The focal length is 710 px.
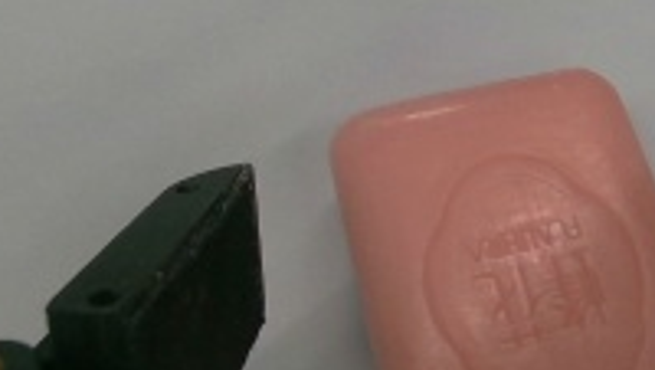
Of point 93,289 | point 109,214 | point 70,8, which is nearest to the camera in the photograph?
point 93,289

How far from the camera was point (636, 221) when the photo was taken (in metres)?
0.11

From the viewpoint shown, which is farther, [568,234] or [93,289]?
[568,234]

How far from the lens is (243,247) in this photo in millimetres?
94

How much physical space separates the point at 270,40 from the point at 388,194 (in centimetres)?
6.3

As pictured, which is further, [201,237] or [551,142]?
[551,142]

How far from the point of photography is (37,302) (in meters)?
0.15

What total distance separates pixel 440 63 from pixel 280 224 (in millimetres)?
50

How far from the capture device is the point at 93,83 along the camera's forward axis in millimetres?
165

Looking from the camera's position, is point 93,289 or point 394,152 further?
point 394,152

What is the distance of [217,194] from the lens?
0.09 m

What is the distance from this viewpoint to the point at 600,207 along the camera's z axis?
0.11 metres

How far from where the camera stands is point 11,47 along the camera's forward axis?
17.2cm

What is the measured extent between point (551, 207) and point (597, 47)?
0.196ft

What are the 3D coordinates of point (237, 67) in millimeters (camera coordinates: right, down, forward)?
(-19, -26, 163)

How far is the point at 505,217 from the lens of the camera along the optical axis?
11.1 centimetres

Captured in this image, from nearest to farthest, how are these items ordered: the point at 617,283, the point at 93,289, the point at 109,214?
the point at 93,289 < the point at 617,283 < the point at 109,214

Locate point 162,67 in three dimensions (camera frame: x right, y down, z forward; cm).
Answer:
(-3.6, -2.6, 16.5)

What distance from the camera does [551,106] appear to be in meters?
0.12

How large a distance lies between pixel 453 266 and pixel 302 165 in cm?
5.1

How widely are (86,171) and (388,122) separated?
6.9cm

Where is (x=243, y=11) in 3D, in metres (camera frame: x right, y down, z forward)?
(-0.019, -0.040, 0.169)
